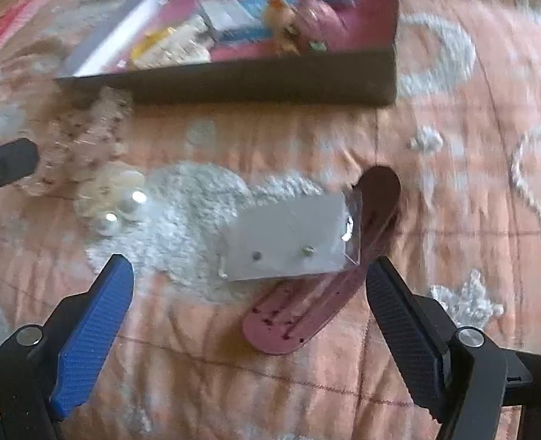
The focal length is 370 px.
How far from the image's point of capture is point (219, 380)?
6.60 inches

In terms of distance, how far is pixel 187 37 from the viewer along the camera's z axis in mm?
266

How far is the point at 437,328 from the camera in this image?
8.4 centimetres

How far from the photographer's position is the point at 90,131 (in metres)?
0.23

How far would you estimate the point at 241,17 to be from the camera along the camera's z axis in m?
0.29

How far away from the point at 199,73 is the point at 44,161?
0.424 feet

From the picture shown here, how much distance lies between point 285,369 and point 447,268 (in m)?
0.09

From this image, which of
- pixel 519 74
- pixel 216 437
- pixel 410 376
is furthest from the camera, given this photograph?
pixel 519 74

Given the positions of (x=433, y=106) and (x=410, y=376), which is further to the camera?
(x=433, y=106)

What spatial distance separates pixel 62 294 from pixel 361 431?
19.5cm

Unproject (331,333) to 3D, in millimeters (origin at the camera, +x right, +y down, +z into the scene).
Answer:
(29, 53, 164)

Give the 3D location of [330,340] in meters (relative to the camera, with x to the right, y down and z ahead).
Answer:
(0.028, 0.056, 0.162)

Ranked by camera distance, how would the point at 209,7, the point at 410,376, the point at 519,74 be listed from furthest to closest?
1. the point at 209,7
2. the point at 519,74
3. the point at 410,376

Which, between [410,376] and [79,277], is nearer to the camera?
[410,376]

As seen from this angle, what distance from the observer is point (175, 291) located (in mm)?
195

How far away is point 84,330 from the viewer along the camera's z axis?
0.08 meters

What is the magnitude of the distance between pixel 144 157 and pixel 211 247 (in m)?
0.09

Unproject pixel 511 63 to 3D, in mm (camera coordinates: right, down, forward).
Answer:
(170, -100, 197)

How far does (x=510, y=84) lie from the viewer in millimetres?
190

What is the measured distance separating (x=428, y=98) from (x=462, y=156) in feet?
0.15

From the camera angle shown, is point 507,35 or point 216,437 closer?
point 216,437

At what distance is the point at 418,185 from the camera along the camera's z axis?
0.601 ft

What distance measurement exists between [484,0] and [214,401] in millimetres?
350
